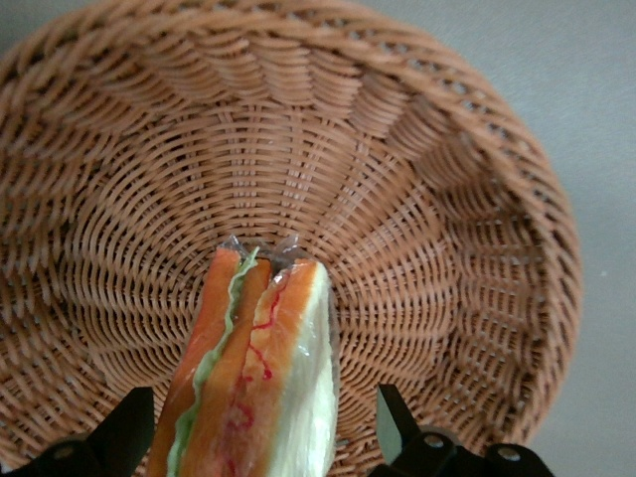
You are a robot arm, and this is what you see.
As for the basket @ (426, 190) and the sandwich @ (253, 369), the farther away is the basket.
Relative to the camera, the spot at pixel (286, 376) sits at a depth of 0.138 meters.
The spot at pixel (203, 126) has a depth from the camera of 0.171 meters.
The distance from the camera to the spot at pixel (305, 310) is 0.154 meters.
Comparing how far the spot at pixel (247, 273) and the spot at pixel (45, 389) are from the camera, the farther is the spot at pixel (45, 389).
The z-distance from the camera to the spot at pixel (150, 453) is 0.127 meters.
